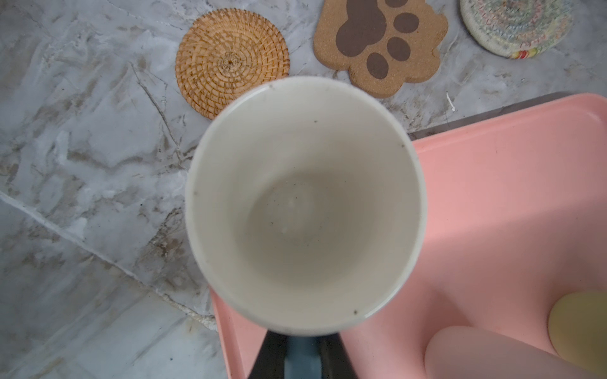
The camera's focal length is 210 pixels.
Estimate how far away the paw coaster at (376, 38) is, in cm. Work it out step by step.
True size: about 11.5 cm
Edge pixels: (313, 48), (437, 48)
Size in the image = 437 - 313 = 124 px
Depth = focal length * true size / size in the image = 210 * 11.5 / 124 = 19.5 cm
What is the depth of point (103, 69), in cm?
20.2
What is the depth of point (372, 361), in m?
0.177
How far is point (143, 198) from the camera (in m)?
0.191
